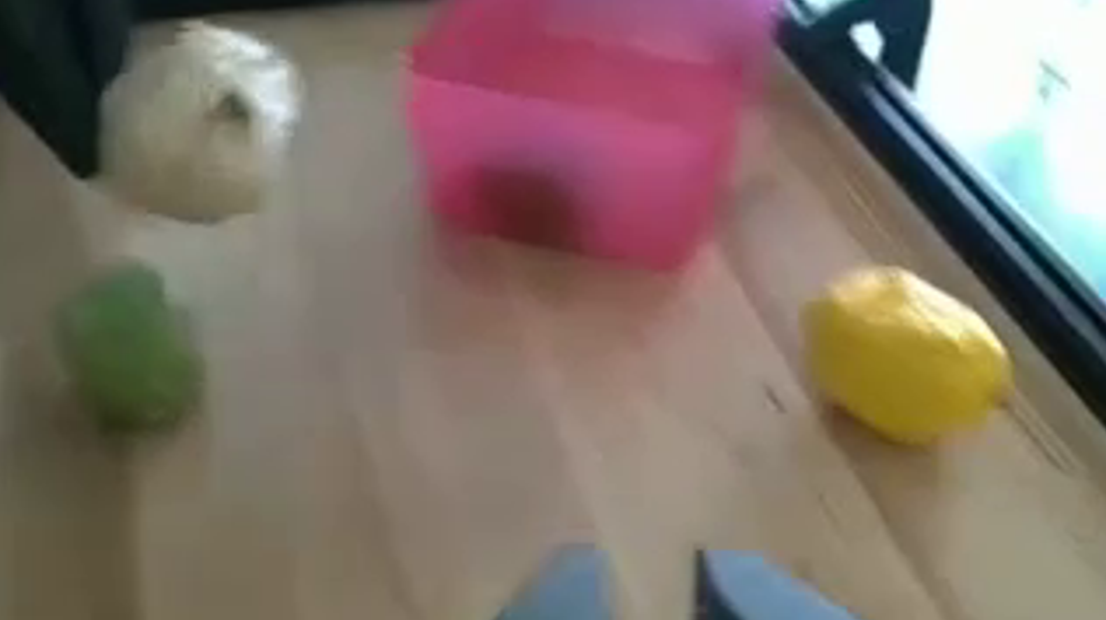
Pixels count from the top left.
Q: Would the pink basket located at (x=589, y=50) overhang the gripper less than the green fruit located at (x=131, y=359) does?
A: no
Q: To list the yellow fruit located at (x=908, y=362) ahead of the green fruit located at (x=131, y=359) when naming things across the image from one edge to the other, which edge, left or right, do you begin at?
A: right
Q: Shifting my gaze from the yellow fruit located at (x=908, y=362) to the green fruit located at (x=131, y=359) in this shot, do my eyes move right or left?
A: left
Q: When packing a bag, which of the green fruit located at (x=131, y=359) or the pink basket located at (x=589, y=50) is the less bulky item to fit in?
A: the green fruit
